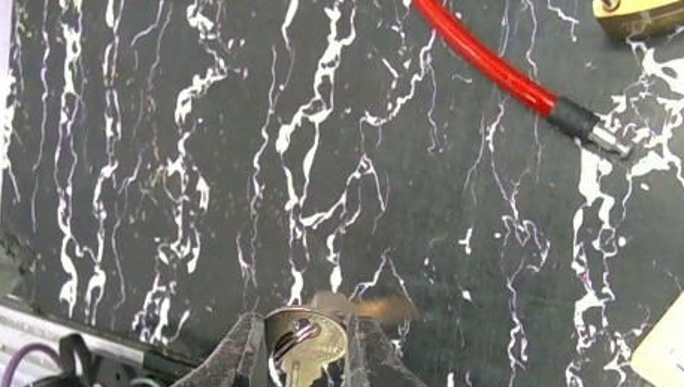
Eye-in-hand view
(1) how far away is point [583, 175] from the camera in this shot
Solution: 37.8 cm or so.
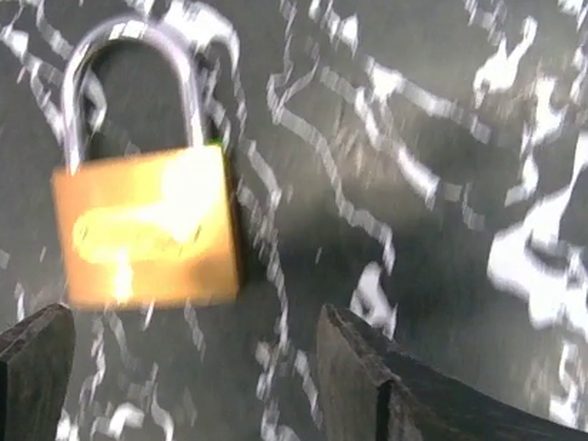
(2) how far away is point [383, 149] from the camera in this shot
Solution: 20.6 cm or so.
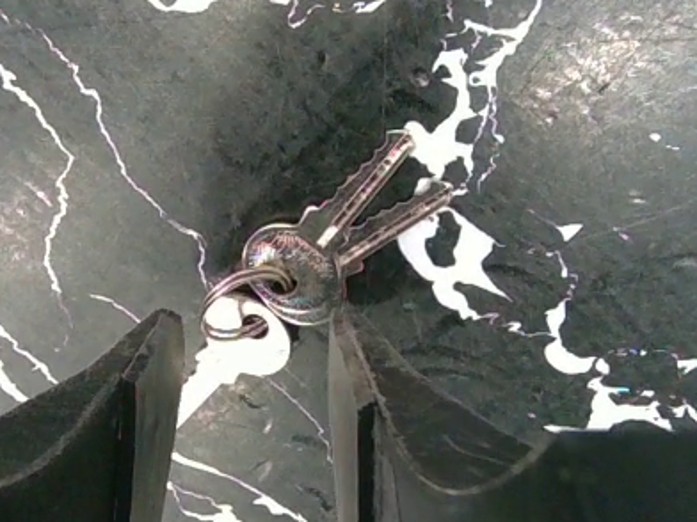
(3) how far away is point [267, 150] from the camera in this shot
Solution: 14.5 cm or so.
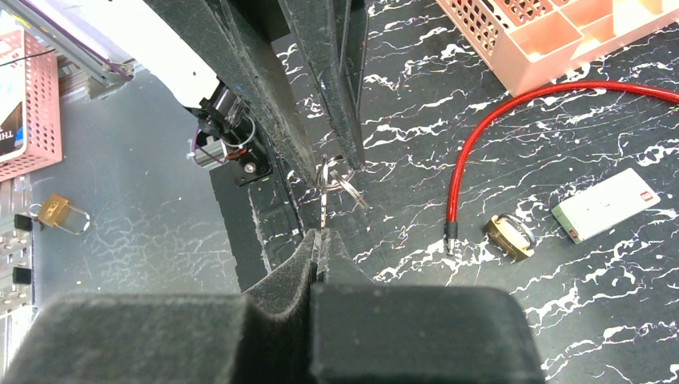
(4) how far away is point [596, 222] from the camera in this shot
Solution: 45.3 cm or so.
